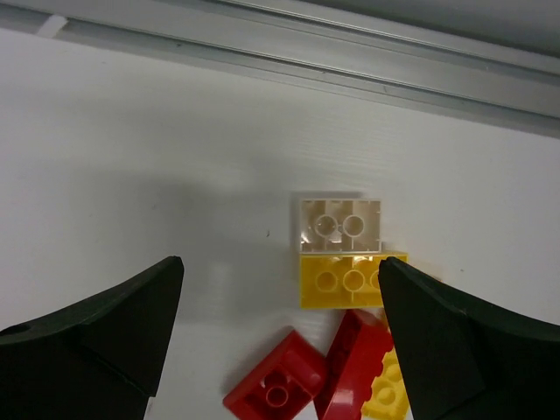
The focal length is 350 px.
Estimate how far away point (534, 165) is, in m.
0.23
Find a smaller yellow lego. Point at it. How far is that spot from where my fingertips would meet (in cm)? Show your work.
Where the fingertips would meet: at (279, 264), depth ≈ 14.9 cm
Smaller yellow lego: at (335, 282), depth ≈ 19.9 cm
Ahead = object depth - fingertip depth = 19.9 - 14.9 = 5.0 cm
Right of the fingertips ≈ 3.1 cm
Down from the fingertips ≈ 1.8 cm
Total distance = √(ahead² + right² + down²) = √(5.0² + 3.1² + 1.8²) = 6.2 cm
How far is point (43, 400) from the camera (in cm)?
6.4
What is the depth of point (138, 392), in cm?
10.4
